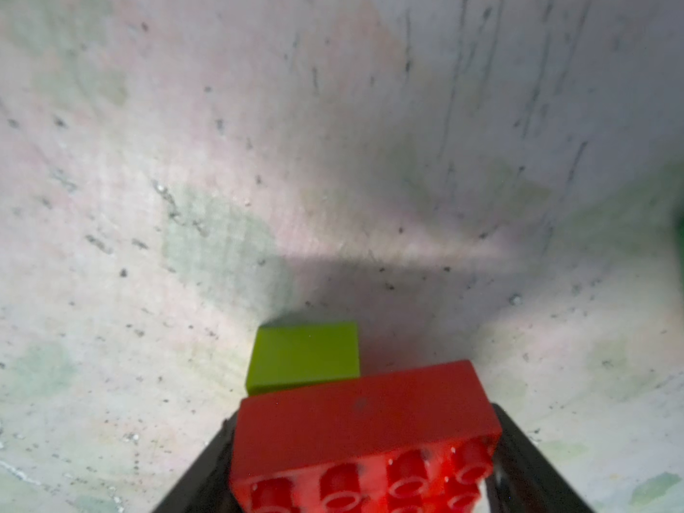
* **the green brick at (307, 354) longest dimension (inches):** 1
